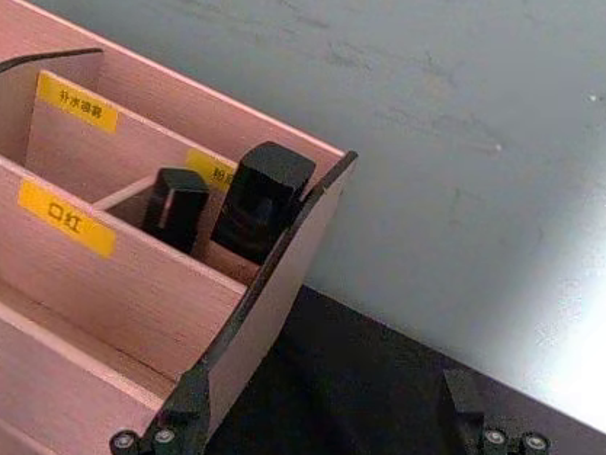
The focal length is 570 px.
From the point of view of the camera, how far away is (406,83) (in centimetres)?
37.6

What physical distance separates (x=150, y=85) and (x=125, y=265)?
0.136 meters

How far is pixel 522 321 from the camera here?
0.414 m

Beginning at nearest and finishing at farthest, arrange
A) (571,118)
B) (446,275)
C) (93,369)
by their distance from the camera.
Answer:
1. (93,369)
2. (571,118)
3. (446,275)

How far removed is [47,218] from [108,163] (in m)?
0.061

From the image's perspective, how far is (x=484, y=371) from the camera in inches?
17.10

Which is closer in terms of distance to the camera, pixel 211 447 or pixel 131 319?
pixel 131 319

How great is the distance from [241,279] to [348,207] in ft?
0.600

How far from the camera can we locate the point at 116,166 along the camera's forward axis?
0.976ft

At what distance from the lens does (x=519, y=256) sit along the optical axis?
0.397 metres

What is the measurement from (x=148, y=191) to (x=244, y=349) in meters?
0.095

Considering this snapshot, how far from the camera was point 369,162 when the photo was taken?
0.403 meters

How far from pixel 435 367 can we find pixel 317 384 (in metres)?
0.101

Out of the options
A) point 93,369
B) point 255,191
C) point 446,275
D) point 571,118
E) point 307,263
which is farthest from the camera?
point 446,275

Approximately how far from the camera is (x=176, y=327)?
245 millimetres

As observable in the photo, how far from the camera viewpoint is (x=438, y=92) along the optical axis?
372 millimetres

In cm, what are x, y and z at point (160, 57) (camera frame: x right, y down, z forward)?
(-10.6, -12.7, 42.0)

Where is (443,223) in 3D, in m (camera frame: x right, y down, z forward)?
(0.099, -0.003, 0.404)

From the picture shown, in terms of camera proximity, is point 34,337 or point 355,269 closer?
point 34,337

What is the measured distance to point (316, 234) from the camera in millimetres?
305

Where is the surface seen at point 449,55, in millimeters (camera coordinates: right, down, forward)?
(94, -110, 362)

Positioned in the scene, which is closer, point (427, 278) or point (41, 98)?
point (41, 98)

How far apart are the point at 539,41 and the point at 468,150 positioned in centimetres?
8.0
